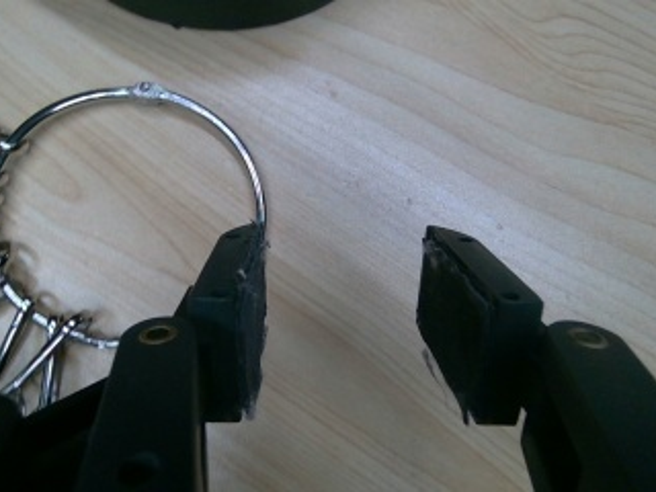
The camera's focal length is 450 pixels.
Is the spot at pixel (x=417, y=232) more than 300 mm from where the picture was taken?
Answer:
no
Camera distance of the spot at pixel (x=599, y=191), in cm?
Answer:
16.6 cm
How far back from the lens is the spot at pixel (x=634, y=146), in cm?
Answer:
17.0 cm
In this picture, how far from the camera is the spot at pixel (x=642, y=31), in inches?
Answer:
7.0 in
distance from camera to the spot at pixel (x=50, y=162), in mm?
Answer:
142 mm
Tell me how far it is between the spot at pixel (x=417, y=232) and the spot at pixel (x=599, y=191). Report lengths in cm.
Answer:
7.0 cm
